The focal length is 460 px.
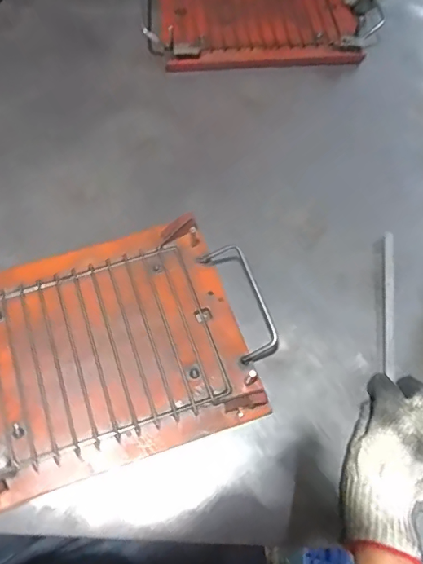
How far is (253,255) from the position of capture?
0.56 m

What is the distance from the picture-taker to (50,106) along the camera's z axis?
64.0 centimetres

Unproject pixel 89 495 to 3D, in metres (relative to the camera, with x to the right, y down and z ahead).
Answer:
(-0.119, 0.208, 0.432)

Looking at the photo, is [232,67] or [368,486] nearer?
[368,486]

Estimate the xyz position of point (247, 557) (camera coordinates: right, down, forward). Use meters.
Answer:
(0.042, 0.327, 0.526)

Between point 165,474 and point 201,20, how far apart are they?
0.68 metres

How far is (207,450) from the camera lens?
17.88 inches

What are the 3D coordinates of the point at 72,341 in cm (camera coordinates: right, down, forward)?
(-14.8, 6.3, 47.9)

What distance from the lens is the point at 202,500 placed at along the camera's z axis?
43.3 cm

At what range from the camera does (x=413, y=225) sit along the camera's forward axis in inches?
23.16

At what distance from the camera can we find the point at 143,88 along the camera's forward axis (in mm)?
661

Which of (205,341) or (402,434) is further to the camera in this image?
(205,341)

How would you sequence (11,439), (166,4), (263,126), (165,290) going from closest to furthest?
(11,439)
(165,290)
(263,126)
(166,4)

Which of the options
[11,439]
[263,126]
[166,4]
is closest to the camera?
[11,439]

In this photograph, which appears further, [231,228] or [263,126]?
[263,126]

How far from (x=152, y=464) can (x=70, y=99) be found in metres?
0.50

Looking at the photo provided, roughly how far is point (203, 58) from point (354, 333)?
0.46m

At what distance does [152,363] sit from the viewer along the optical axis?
1.558 ft

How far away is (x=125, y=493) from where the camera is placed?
1.434ft

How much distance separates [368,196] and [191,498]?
1.387ft

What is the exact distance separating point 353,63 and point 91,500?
69.7 cm

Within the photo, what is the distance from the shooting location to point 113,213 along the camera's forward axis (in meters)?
0.58

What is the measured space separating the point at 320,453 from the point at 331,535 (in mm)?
73
